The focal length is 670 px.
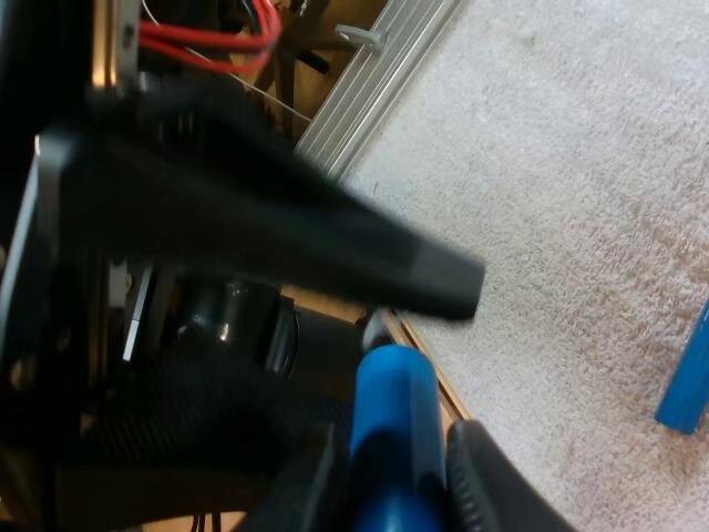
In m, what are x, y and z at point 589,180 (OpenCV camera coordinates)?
(0.130, -0.055, 0.388)

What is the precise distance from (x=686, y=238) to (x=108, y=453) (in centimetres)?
29.4

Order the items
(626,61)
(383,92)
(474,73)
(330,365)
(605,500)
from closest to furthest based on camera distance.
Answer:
(605,500)
(626,61)
(330,365)
(474,73)
(383,92)

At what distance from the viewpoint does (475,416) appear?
1.331 feet

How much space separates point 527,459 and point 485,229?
0.485 feet

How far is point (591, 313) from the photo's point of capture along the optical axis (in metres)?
0.36

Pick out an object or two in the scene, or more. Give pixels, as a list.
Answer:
- held blue cylinder (389,411)

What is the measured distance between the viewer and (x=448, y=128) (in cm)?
49.5

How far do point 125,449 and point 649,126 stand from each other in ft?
1.07

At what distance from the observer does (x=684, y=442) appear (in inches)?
12.25

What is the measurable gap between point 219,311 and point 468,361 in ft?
0.51

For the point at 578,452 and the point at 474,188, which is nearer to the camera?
the point at 578,452

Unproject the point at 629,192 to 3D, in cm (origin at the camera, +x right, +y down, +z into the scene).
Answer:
(14.4, -4.6, 36.7)

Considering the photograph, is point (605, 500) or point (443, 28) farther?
point (443, 28)

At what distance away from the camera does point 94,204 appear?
11.2 cm

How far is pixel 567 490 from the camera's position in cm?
34.9

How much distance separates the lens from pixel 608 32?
0.41m

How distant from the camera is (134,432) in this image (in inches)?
5.51
